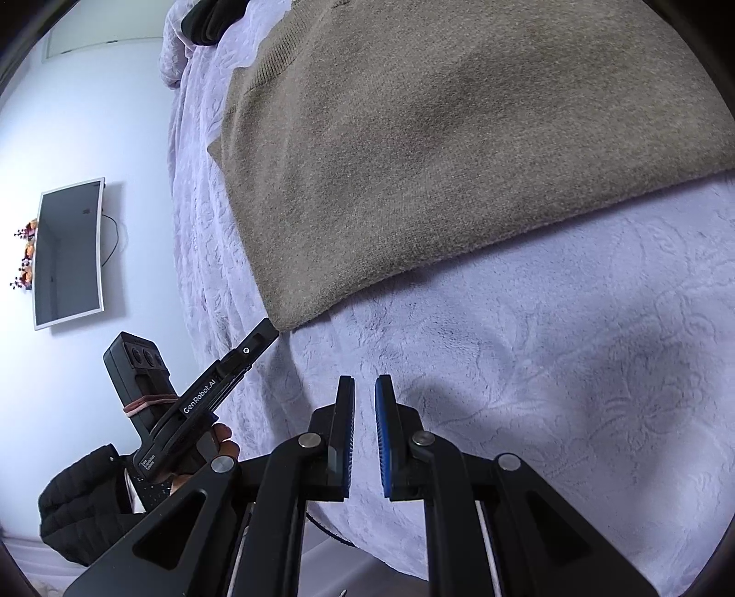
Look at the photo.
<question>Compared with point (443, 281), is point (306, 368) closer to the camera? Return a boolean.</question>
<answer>False</answer>
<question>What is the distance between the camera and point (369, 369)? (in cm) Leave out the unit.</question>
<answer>17.2</answer>
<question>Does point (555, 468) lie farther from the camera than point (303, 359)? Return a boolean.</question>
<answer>False</answer>
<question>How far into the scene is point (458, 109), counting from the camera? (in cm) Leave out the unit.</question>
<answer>9.1</answer>
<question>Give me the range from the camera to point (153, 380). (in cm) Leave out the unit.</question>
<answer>19.3</answer>
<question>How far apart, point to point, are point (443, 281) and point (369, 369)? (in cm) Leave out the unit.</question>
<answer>7.4</answer>
